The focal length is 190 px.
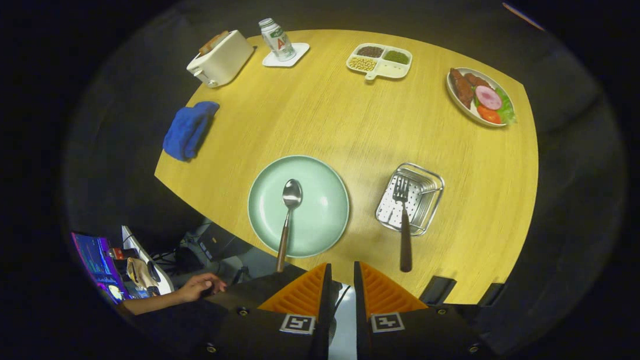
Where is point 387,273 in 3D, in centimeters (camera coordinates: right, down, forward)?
(12.2, 20.0, 30.0)

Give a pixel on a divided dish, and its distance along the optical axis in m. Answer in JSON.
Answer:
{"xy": [379, 61], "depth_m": 0.388}

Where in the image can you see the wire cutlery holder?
(428, 178)

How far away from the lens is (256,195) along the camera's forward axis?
1.233 ft

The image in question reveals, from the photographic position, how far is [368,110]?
1.245 feet

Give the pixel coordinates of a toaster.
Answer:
(219, 58)

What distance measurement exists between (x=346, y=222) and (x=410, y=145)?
20.7cm

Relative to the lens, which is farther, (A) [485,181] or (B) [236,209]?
(B) [236,209]

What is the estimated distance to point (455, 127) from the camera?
12.54 inches

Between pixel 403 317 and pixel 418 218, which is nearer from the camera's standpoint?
pixel 403 317

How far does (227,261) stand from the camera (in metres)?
1.176

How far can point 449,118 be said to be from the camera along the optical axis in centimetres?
32.5

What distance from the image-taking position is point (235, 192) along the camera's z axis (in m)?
0.419

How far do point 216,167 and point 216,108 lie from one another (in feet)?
0.745

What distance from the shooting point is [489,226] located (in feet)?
0.844

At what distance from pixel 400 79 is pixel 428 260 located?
0.468 meters

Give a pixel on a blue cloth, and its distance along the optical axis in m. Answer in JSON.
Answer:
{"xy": [189, 129], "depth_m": 0.417}

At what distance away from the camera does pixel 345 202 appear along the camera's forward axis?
33.3cm

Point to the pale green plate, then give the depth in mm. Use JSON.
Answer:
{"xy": [323, 206], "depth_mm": 353}

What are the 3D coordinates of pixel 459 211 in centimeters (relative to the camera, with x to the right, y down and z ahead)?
(26.0, 6.5, 28.5)

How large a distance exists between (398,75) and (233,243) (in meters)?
1.060

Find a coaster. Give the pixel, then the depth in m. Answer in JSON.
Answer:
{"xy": [300, 51], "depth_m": 0.476}

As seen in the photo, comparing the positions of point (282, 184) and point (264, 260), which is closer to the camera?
point (282, 184)
